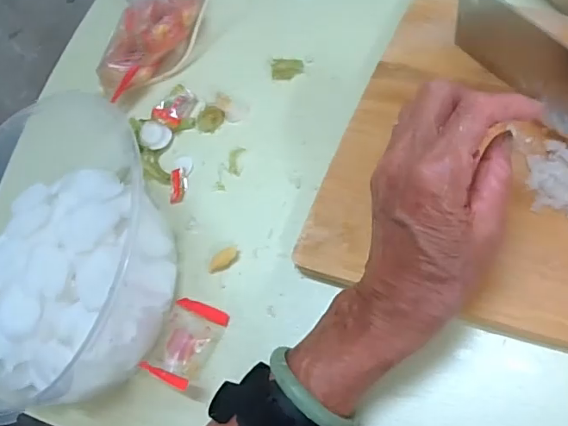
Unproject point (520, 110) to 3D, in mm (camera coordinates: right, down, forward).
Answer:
(123, -57, 260)

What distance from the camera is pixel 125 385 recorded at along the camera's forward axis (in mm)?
375

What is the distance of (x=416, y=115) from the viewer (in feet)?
0.899

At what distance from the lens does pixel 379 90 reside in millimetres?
400

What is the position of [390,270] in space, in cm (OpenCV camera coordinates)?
(5.6, 3.0, 27.3)

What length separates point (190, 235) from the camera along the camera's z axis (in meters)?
0.411

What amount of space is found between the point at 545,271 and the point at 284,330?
0.585 ft

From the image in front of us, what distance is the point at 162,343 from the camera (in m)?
0.372

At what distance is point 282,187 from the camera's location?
406 mm

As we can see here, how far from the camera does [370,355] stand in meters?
0.271

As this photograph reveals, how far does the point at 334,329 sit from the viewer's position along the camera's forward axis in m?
0.285

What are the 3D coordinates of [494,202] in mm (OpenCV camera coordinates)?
(110, -7, 264)

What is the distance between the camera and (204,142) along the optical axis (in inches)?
17.62
